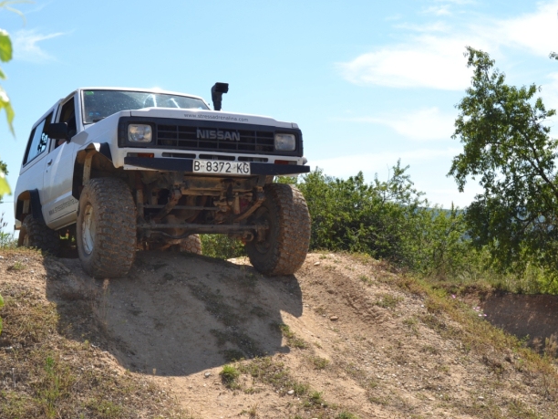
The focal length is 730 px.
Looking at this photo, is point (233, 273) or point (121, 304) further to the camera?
point (233, 273)

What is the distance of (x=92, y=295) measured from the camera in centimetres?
741

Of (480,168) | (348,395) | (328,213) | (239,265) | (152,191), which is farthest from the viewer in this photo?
(480,168)

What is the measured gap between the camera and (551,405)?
744 centimetres

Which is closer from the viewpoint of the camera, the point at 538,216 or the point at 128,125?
the point at 128,125

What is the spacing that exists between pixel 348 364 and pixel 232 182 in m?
2.37

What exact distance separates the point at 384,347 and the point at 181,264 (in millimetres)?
2604

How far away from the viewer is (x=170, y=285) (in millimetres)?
8189

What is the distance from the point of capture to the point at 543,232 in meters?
15.2

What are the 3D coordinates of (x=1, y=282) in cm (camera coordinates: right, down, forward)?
(-272, 72, 701)

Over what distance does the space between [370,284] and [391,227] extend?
388 cm

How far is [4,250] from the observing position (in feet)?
27.5

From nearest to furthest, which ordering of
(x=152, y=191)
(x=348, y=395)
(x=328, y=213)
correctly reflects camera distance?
(x=348, y=395), (x=152, y=191), (x=328, y=213)

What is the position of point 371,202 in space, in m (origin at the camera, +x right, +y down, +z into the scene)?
(1.73, -0.14, 13.73)

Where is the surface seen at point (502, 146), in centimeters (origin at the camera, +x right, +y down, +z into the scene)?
(470, -132, 1550)

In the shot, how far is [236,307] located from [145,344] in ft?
4.48

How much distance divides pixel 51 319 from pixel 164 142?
7.07 ft

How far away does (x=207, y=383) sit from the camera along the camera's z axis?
6.64m

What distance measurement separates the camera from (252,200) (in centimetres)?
848

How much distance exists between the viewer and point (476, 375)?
7.95 metres

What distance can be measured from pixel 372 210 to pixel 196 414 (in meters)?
8.20

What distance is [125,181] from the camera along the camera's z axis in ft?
27.2
